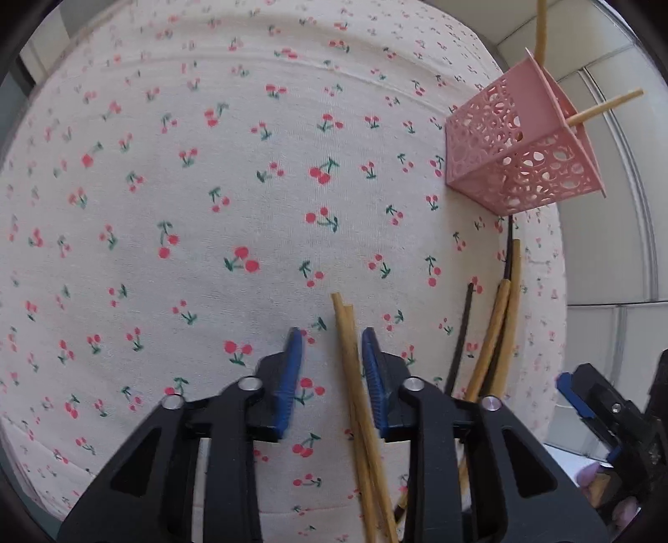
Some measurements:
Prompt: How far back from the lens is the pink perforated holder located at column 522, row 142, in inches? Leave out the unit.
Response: 3.7

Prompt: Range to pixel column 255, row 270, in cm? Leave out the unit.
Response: 12.0

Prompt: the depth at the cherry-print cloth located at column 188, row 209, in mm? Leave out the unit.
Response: 111

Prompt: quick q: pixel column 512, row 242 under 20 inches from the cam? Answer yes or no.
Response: yes

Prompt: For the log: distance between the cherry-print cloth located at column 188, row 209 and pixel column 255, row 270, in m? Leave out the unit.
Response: 0.047

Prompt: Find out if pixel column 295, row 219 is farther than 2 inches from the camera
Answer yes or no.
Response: yes

